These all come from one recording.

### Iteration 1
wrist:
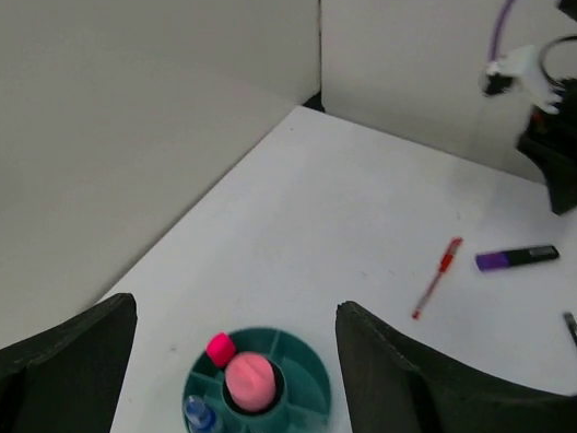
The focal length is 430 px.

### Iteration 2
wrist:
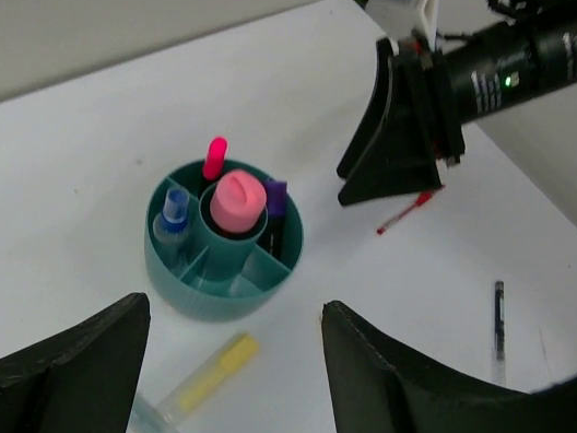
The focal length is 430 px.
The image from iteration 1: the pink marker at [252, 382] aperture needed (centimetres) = 4.5
